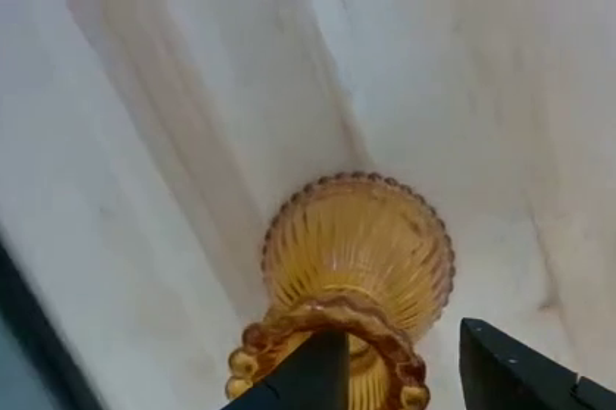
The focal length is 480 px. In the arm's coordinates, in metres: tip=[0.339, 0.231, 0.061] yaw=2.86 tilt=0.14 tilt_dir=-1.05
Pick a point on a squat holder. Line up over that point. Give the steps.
Squat holder: at (357, 279)
Spot straight below the gripper: (415, 344)
Error right in the picture ≈ -0.015 m
Error up in the picture ≈ 0.010 m
Picture right, in the arm's axes = (cos(yaw), sin(yaw)) = (cos(2.86), sin(2.86)) = (-0.961, 0.278)
Picture up, in the arm's axes = (-sin(yaw), cos(yaw)) = (-0.278, -0.961)
Move = error right × picture right + error up × picture up = -0.015 × (-0.961, 0.278) + 0.010 × (-0.278, -0.961) = (0.012, -0.014) m
Goal = tip + move = (0.339, 0.231) + (0.012, -0.014) = (0.351, 0.217) m
Length of the move = √(0.012² + (-0.014)²) = 0.018 m
Already lined up (within 0.02 m)? 0.018 < 0.02, so yes
